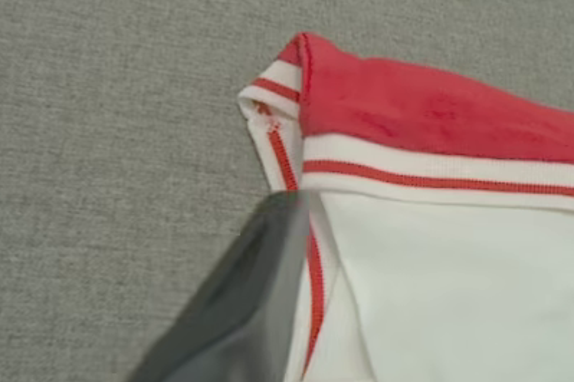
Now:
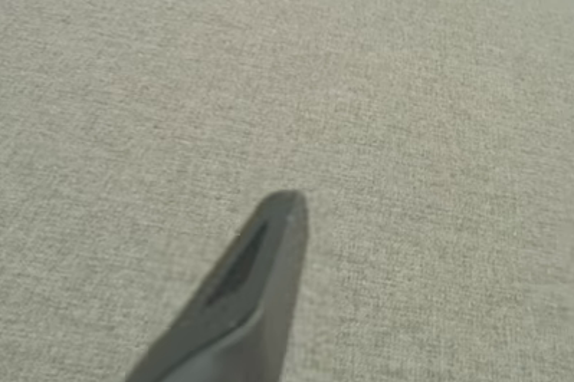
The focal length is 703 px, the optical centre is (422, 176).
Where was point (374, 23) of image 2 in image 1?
out of view
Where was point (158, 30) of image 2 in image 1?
out of view
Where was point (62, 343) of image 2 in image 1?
out of view
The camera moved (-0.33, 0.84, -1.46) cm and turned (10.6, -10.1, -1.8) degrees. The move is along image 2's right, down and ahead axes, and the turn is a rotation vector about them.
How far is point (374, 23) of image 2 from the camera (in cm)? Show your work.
In image 1: out of view, so can't triangulate
Estimated depth ≈ 32.8 cm
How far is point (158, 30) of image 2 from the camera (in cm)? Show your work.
In image 1: out of view, so can't triangulate
Estimated depth ≈ 28.7 cm
